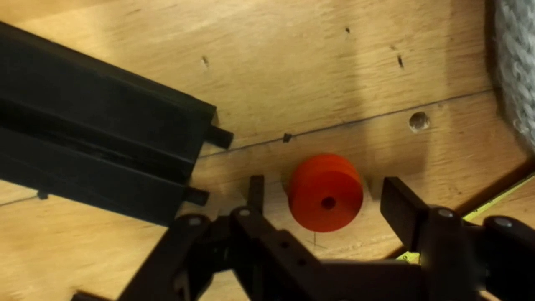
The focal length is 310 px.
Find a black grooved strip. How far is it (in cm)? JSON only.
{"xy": [95, 121], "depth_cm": 13.4}
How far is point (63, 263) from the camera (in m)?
0.172
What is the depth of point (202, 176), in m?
0.158
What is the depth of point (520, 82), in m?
0.137
